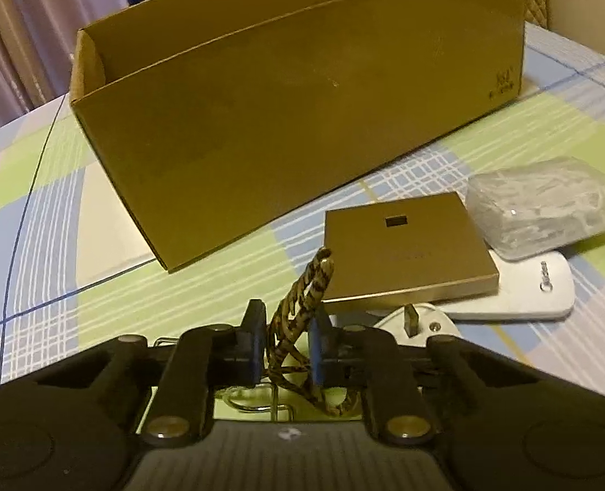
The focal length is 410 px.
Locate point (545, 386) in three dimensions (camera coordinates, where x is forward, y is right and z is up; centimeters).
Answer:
(6.7, 4.8, -2.9)

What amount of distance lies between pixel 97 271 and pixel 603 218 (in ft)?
1.098

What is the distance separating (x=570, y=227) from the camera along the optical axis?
19.2 centimetres

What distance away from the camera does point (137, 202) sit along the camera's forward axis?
21.5cm

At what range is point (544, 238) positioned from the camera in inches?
7.58

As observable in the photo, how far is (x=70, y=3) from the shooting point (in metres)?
1.019

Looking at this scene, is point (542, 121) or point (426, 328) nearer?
point (426, 328)

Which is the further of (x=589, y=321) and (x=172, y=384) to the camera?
(x=589, y=321)

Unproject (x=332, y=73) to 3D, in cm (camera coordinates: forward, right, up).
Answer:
(21.9, 1.8, 9.8)

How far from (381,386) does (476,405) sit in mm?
19

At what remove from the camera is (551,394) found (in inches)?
2.54

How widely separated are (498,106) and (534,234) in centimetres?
17.2

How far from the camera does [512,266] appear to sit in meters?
0.194

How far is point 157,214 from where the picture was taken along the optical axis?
22.6 cm

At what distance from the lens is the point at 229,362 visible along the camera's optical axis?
9.8 centimetres

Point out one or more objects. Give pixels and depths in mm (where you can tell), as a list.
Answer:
- open cardboard box (298, 125): 232 mm
- coiled brown wire stand (304, 301)

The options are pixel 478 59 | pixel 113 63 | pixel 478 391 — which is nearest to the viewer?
pixel 478 391

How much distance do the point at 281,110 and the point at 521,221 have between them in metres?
0.143
